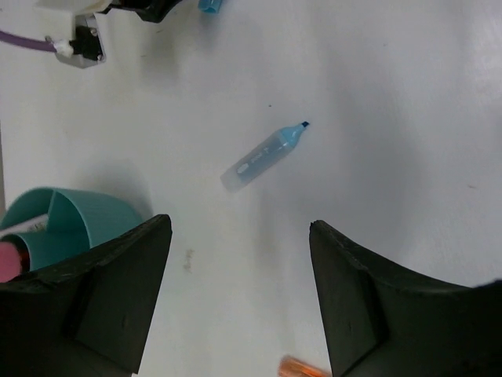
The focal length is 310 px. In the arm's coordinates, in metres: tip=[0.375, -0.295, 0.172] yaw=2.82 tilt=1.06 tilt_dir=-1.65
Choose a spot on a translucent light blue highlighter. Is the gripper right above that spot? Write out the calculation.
Translucent light blue highlighter: pixel (285, 139)
Where the gripper would land: (311, 229)
Offset right in the image ~ -0.022 m
Offset up in the image ~ 0.088 m
Image right, in the arm's axes = (cos(yaw), sin(yaw)) = (cos(2.82), sin(2.82)) = (-0.949, 0.316)
Image up, in the arm's axes = (-sin(yaw), cos(yaw)) = (-0.316, -0.949)
Move = offset right * image right + offset up * image up = -0.022 * (-0.949, 0.316) + 0.088 * (-0.316, -0.949) = (-0.007, -0.090) m
Target = tip + move = (0.375, -0.295) + (-0.007, -0.090) = (0.368, -0.385) m
Distance to move = sqrt((-0.007)**2 + (-0.090)**2) = 0.090 m
Lined up (within 0.02 m)? 0.090 >= 0.02, so no
